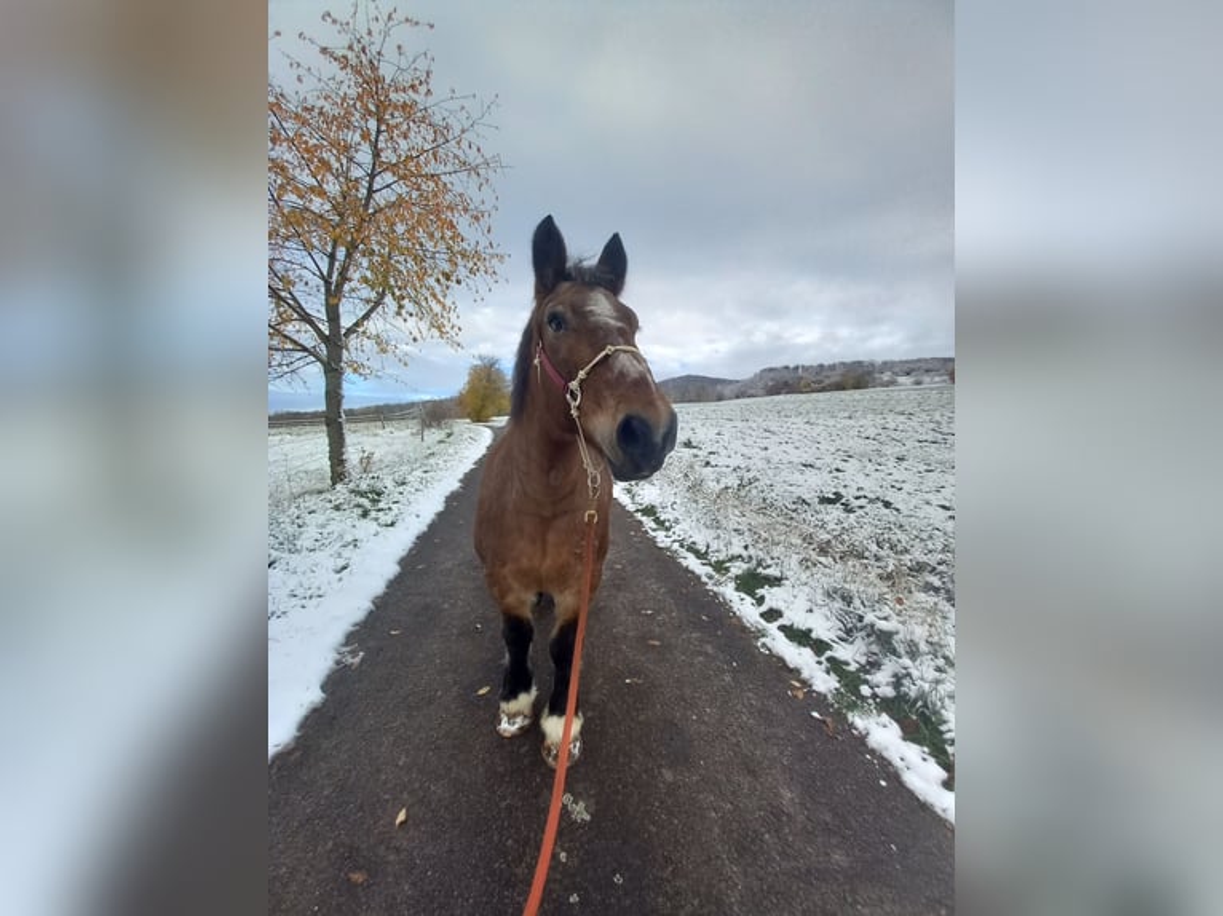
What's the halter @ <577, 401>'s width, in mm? About 248 millimeters
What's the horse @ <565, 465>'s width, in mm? About 551 millimeters
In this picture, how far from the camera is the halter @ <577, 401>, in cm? About 136.0 centimeters
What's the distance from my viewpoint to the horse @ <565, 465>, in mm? About 1622 millimeters
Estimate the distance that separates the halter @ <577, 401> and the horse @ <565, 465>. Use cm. About 32.3 centimeters
